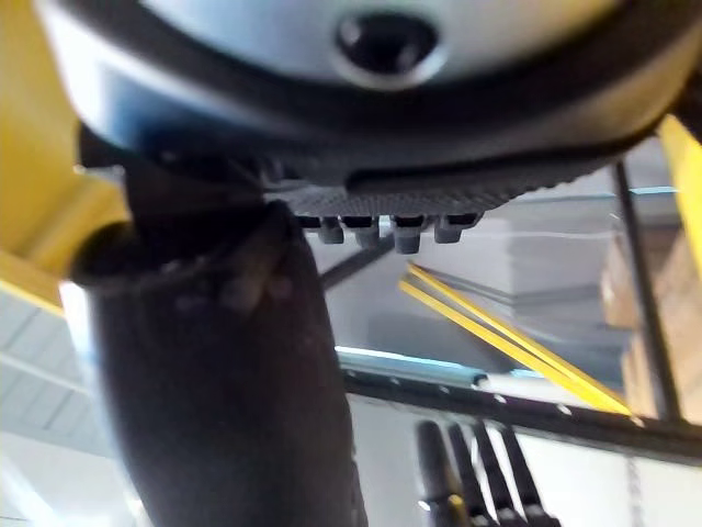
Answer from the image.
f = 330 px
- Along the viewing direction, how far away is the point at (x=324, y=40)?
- approximately 1.9 in
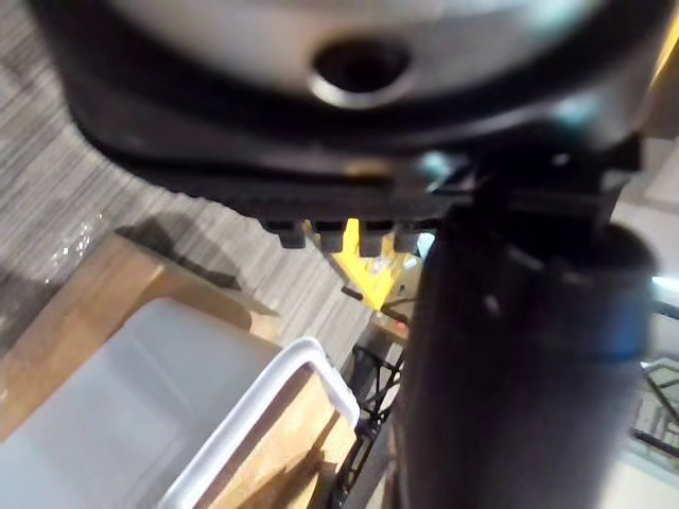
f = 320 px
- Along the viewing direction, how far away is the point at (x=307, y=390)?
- approximately 16.6 in
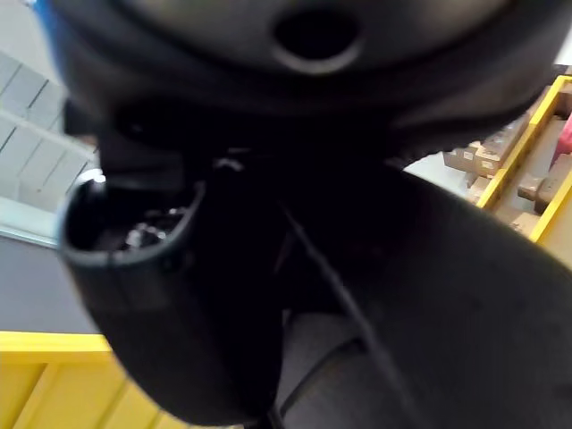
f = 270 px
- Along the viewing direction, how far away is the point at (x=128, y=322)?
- approximately 2.2 in
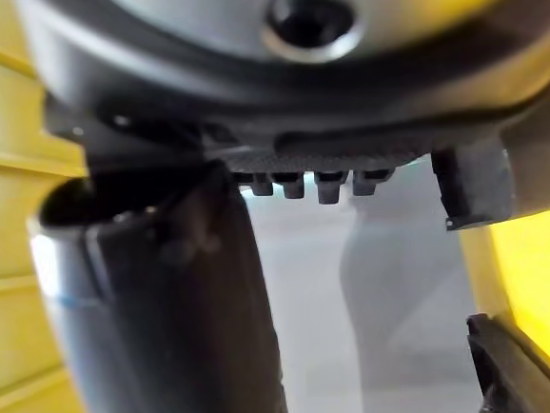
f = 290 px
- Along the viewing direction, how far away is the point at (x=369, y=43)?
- approximately 2.2 in
